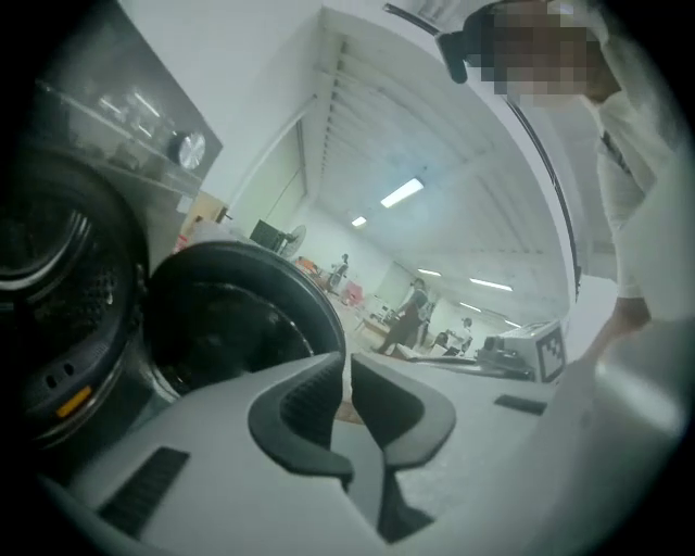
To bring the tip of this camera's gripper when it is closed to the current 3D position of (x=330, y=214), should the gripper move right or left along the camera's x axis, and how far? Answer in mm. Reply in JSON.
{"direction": "left", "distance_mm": 710}

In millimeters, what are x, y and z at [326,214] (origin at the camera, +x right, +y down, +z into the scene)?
(-868, -2329, 6033)

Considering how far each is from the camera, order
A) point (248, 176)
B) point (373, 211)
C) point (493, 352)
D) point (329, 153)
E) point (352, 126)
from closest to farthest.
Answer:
point (493, 352) → point (248, 176) → point (352, 126) → point (329, 153) → point (373, 211)

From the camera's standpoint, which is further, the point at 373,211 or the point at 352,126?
the point at 373,211

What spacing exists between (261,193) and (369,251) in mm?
4520

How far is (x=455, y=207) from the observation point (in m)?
2.543

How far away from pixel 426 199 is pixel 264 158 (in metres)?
2.817

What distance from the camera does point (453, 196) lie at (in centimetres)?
231.7

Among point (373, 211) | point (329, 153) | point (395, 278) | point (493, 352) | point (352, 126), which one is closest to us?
point (493, 352)

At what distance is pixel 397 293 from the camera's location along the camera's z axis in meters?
6.557

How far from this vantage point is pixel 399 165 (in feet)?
7.938

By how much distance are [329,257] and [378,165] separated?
12.908ft

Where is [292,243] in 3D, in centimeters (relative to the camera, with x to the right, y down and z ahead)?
(-138.3, -77.1, 386.8)

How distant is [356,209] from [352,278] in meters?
2.579

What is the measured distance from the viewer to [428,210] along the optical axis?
3.129 m

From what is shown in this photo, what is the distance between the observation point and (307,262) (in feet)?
19.867

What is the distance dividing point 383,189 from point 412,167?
3.679 feet

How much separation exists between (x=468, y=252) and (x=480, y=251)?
396 mm

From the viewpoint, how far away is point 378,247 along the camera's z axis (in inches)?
252.06

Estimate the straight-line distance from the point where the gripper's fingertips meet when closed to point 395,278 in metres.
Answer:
6.691

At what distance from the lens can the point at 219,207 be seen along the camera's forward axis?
1384mm

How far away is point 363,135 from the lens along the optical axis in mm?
2136

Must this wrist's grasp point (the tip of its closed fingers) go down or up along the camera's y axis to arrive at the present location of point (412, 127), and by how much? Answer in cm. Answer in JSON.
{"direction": "up", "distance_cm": 192.3}

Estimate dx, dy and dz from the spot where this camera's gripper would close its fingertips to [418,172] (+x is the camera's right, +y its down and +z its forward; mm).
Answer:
(1131, -1742, 2199)

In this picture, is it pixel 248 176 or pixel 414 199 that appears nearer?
pixel 248 176

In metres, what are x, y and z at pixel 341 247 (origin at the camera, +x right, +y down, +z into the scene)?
(-0.284, -1.074, 6.186)

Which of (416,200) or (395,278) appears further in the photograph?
(395,278)
